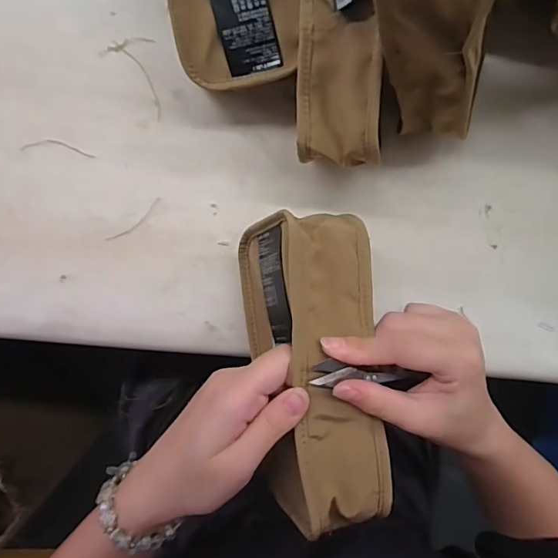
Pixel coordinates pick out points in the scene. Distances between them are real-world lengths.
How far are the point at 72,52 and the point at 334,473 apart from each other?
338 millimetres

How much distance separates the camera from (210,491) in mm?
244

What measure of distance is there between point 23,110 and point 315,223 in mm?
235

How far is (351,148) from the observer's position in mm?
279

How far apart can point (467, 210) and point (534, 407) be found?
3.070 ft

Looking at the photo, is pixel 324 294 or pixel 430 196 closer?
pixel 324 294

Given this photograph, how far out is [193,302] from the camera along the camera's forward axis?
353mm

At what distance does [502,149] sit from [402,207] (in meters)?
0.097

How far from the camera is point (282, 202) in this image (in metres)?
0.353

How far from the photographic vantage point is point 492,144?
0.363 metres

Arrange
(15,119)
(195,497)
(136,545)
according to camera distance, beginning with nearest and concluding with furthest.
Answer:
(195,497), (136,545), (15,119)

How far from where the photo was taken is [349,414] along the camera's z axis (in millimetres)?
259

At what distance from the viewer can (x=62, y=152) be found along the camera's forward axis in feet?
1.136

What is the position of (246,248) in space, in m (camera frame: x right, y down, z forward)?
(-0.022, -0.021, 0.320)

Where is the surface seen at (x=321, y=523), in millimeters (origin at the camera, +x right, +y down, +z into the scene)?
(24, 136, 245)

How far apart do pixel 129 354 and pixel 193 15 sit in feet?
1.246

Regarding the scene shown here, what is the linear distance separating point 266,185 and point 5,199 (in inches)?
7.36

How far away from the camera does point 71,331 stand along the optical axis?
348 mm

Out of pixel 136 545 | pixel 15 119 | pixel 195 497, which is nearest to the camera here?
pixel 195 497

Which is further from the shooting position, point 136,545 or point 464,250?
point 464,250

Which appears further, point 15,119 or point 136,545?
point 15,119

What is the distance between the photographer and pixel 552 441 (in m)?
1.018

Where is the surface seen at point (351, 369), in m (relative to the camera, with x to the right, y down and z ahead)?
(0.042, 0.052, 0.254)
